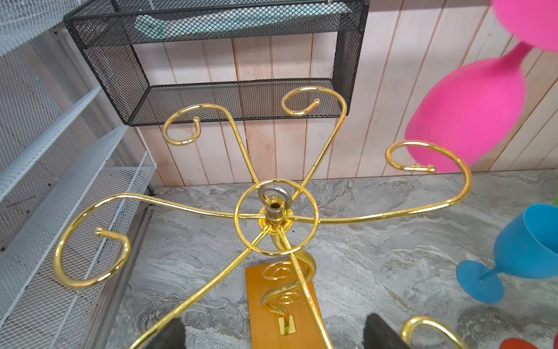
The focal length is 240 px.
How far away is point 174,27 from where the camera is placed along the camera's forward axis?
29.0 centimetres

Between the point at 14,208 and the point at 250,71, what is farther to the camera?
the point at 250,71

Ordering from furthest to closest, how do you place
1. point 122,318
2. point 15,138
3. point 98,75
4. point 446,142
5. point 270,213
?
point 122,318 → point 15,138 → point 98,75 → point 446,142 → point 270,213

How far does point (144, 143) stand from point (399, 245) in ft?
1.895

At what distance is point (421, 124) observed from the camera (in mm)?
242

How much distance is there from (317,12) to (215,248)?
423 millimetres

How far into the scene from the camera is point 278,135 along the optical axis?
21.95 inches

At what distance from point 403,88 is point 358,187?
0.222 m

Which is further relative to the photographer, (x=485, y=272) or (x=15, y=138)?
(x=485, y=272)

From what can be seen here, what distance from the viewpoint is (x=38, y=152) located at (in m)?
0.234

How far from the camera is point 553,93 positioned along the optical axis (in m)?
0.516

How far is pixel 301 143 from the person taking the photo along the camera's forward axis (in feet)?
1.881

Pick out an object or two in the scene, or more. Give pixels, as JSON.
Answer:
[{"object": "gold wire rack", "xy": [275, 213]}]

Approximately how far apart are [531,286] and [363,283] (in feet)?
0.995

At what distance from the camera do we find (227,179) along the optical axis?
0.633 meters

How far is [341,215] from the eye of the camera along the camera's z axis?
539mm

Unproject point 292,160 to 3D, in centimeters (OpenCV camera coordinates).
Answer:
(3.2, -3.1, 60.4)

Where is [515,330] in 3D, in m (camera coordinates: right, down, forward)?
(0.390, 0.241, 0.380)
